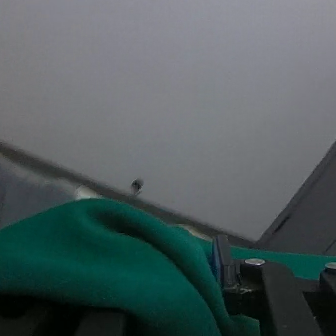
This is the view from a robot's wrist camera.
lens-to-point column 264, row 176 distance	6 ft
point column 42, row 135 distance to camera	5 ft
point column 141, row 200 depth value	6 ft
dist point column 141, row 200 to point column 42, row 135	2 ft
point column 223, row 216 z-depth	6 ft
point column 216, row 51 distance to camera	5 ft
